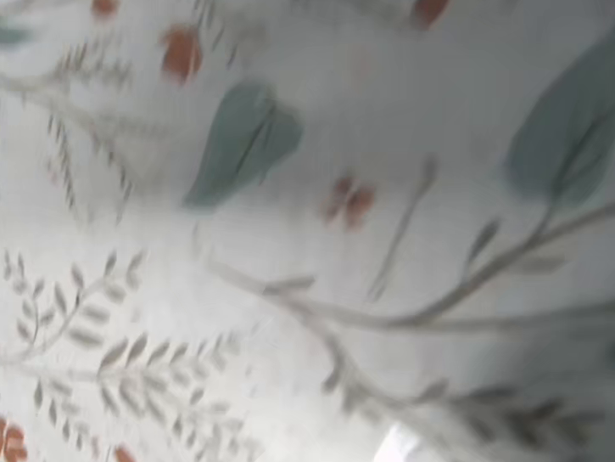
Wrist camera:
Given the point at x=466, y=69 and the point at x=231, y=329, the farther one from the lens is the point at x=231, y=329.
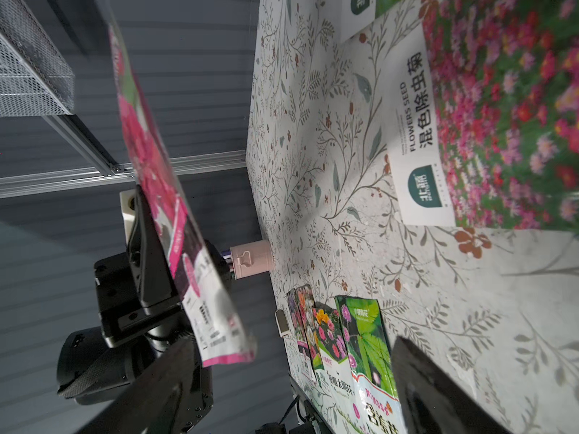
Given the point at x=208, y=362 and the point at x=359, y=193, the farther one from the lens is the point at x=359, y=193.
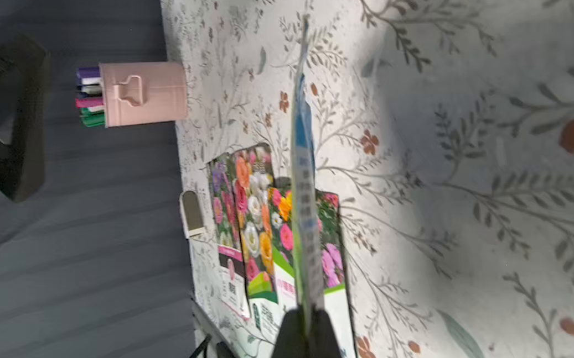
Given the point at x=351, y=215 and the point at x=273, y=12, the farther one from the lens is the point at x=273, y=12.
